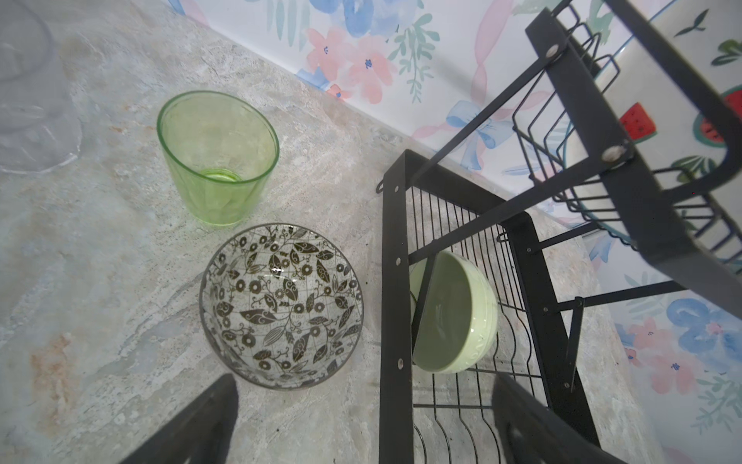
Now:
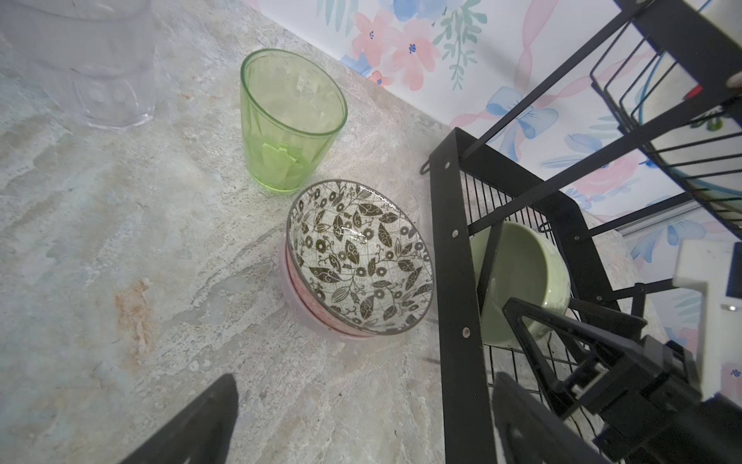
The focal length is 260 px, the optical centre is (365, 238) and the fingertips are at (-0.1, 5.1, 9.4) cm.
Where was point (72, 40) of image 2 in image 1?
out of view
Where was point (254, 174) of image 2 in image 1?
[191, 210]
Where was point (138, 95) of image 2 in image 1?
[57, 137]
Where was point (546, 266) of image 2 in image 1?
[471, 295]
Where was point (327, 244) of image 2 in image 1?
[263, 283]
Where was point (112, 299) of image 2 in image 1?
[28, 359]
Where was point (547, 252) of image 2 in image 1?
[473, 281]
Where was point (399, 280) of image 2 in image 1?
[334, 317]
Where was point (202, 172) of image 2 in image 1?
[134, 211]
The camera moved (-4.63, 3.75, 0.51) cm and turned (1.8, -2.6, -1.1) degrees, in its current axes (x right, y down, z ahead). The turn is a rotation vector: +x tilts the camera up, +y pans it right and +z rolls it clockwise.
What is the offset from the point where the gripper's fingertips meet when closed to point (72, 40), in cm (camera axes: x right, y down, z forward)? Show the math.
Same point in image 1: out of view, so can't triangulate
Depth by eye ≈ 15.4 cm
Right of the camera ≈ -17.3 cm
Down from the camera ≈ -11.0 cm
Offset = (right, down, depth) - fingertips = (-17.3, -11.0, 15.4) - (-0.1, 5.1, 9.4) = (-17.2, -16.1, 6.0) cm
Between the fingers? no
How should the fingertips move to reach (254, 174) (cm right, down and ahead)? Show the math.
Same point in image 1: (191, 210)
Lens distortion: small
Without the rotation = (191, 210) rotated by (-1.8, 2.6, 1.1) degrees = (209, 216)
Disparity in x = 209 - 254 = -45 px
Pixels from centre = 209 - 365 = -156 px
Depth = (focal length * move right - pixels from centre * move ahead) / disparity = (260 * (-4.63) - (-156) * 0.51) / (-45) = (-1203.8 - (-79.56)) / (-45) = -1124.24 / (-45) = 25.0 cm
Right of the camera ≈ -10.7 cm
Down from the camera ≈ -5.7 cm
Offset = (right, down, depth) - fingertips = (-10.7, -5.7, 25.0) - (-0.1, 5.1, 9.4) = (-10.6, -10.8, 15.6) cm
Between the fingers? no
